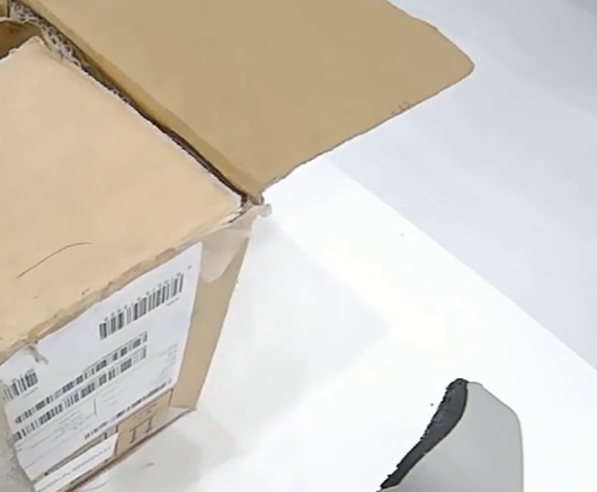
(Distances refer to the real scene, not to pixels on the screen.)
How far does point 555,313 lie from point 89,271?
1.351 m

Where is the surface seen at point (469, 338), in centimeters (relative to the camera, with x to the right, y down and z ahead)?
(10.3, 5.9, 38.0)

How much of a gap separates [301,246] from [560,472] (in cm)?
20.6

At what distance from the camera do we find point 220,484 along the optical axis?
277 millimetres

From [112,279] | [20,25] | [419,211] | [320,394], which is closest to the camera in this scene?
[112,279]

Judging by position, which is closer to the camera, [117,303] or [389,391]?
[117,303]

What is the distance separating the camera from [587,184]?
1664 millimetres

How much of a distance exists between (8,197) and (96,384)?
0.071 meters

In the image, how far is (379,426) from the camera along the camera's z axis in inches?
12.77

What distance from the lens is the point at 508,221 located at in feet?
4.951

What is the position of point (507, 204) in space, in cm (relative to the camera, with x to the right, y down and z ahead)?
(48.6, -9.3, 154.8)

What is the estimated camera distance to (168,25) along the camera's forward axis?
224mm

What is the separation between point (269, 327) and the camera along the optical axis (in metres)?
0.349

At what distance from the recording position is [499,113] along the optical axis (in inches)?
70.35

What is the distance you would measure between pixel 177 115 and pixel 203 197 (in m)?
0.034

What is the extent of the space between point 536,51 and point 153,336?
2.093 metres

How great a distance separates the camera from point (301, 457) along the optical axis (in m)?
0.299

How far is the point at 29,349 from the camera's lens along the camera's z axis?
0.449ft

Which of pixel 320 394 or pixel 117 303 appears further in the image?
pixel 320 394

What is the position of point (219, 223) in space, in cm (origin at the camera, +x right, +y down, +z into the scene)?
(-2.6, -0.7, 17.5)

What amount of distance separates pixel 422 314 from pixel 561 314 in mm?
1088

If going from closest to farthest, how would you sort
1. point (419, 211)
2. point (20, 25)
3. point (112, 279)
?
1. point (112, 279)
2. point (20, 25)
3. point (419, 211)

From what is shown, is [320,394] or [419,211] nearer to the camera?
[320,394]
